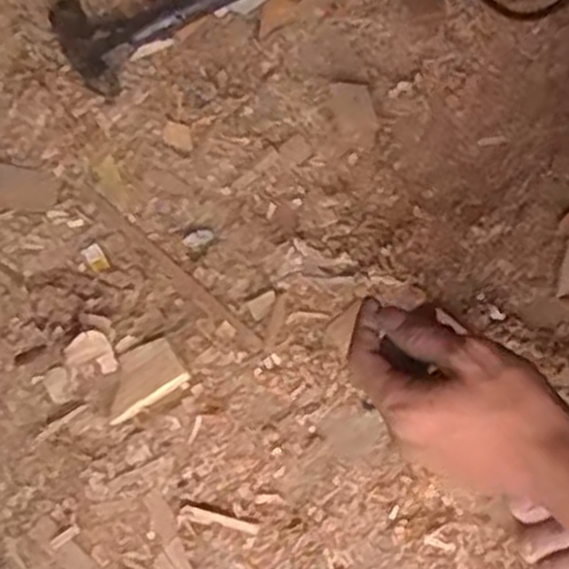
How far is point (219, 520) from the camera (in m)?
0.528
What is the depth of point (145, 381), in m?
0.564
